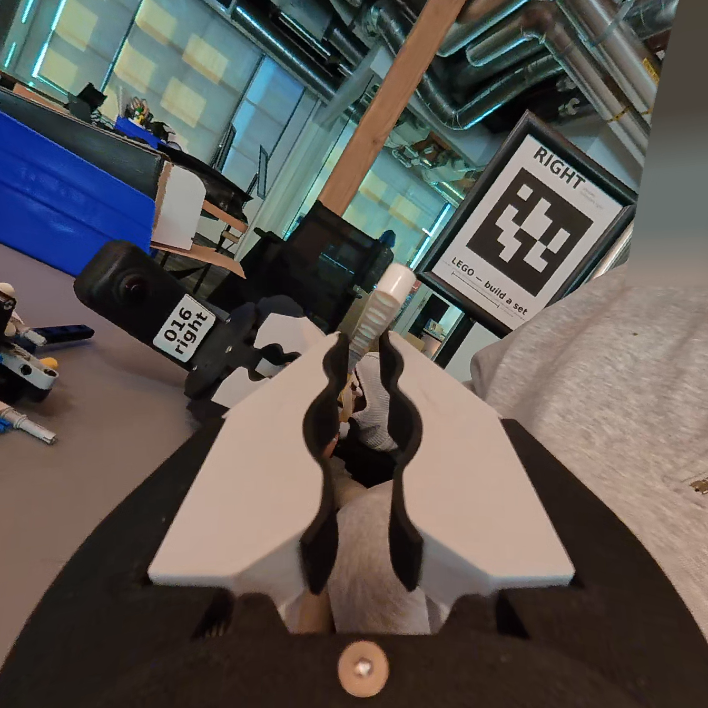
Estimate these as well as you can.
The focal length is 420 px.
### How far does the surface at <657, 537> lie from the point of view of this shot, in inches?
6.7 in

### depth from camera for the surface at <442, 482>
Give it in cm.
7.8 cm

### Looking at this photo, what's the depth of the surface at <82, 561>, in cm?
6.6 cm

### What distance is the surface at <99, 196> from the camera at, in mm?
395 mm

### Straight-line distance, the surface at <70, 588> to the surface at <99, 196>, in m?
0.417 m

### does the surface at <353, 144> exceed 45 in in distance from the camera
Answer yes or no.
yes

